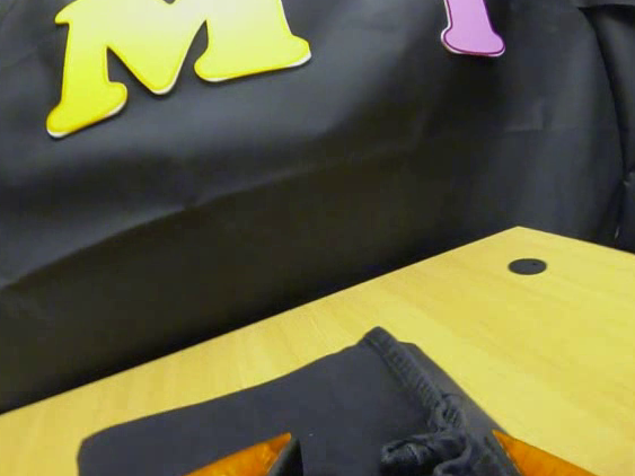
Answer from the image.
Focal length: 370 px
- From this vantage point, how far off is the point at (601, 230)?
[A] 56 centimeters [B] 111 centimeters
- A
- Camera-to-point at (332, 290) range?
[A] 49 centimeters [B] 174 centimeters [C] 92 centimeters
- A
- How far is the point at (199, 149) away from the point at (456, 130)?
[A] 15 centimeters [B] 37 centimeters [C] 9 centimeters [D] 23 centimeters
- B
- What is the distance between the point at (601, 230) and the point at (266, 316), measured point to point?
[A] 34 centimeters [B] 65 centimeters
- B
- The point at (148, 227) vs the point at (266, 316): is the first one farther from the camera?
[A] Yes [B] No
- B
